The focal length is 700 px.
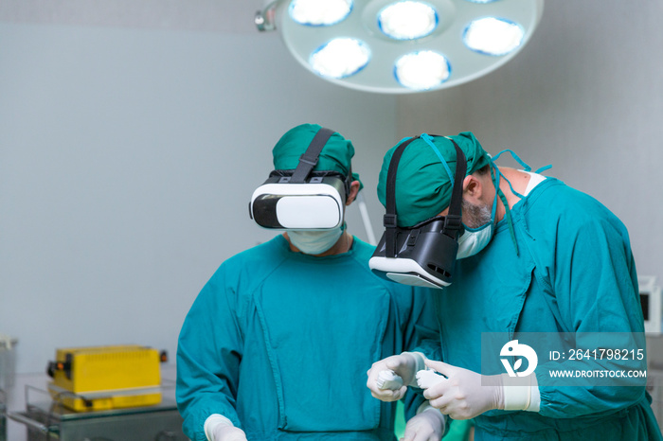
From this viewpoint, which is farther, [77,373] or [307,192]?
[77,373]

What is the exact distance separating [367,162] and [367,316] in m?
2.19

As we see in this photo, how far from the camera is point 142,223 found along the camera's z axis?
10.9ft

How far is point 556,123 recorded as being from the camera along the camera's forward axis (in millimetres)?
2867

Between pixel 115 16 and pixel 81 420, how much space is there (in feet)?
6.22

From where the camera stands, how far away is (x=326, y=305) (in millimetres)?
1592

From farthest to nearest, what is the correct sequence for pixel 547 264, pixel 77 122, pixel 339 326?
pixel 77 122
pixel 339 326
pixel 547 264

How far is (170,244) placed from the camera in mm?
3365

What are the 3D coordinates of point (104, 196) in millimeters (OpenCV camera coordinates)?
(-1057, -113, 3260)

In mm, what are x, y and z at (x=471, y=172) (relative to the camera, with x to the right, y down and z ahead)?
(273, -94, 1367)

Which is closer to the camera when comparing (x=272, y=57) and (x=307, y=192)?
(x=307, y=192)

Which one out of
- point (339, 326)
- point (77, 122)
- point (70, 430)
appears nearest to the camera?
point (339, 326)

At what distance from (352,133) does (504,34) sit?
6.23ft

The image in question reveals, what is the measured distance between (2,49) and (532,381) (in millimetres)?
2840

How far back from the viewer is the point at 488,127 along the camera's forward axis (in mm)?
3359

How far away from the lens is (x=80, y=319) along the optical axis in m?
3.20

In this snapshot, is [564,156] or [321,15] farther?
[564,156]

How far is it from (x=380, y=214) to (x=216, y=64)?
1160 mm

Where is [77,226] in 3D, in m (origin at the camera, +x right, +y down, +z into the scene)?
(-1.17, 0.03, 3.21)

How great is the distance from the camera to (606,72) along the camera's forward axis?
259 cm

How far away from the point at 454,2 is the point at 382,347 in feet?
2.85

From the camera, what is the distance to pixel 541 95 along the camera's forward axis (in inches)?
117

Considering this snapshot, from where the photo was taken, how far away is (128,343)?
3.27 m
